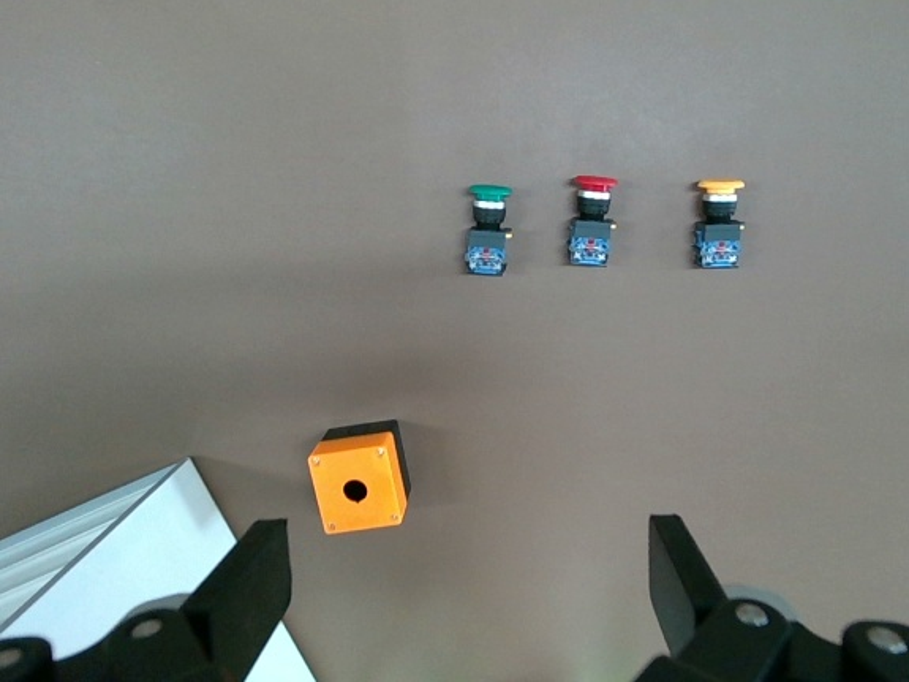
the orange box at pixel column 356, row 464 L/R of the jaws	Left.
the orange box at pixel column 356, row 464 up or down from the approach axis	Down.
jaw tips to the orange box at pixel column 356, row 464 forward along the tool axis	365 mm.
